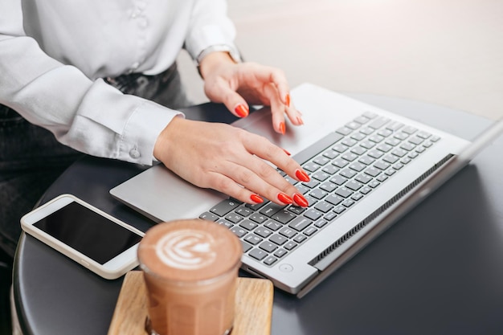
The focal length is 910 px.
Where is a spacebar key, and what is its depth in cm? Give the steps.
Location: (317, 147)
Edge pixels: (295, 160), (340, 134)
Size in pixels = sqrt((340 - 295)^2 + (160 - 134)^2) = 52 px
Actual size ≈ 6.3 cm
Depth = focal length * actual size / size in pixels = 910 * 6.3 / 52 = 110.2 cm
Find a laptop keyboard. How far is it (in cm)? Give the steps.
Location: (327, 184)
Edge pixels: (240, 239), (416, 128)
Size in pixels = sqrt((416 - 240)^2 + (239 - 128)^2) = 208 px
Actual size ≈ 23.6 cm
Depth = focal length * actual size / size in pixels = 910 * 23.6 / 208 = 103.2 cm
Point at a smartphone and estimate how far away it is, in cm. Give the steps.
Location: (85, 234)
Edge pixels: (30, 212), (136, 259)
Size in pixels = sqrt((136 - 30)^2 + (259 - 212)^2) = 116 px
Actual size ≈ 12.0 cm
Depth = focal length * actual size / size in pixels = 910 * 12.0 / 116 = 94.1 cm
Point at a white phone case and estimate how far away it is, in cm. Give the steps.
Location: (74, 254)
Edge pixels: (30, 212), (136, 265)
Size in pixels = sqrt((136 - 30)^2 + (265 - 212)^2) = 119 px
Actual size ≈ 11.9 cm
Depth = focal length * actual size / size in pixels = 910 * 11.9 / 119 = 91.0 cm
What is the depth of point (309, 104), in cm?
121.4
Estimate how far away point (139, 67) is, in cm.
130.4
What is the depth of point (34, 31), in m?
1.208
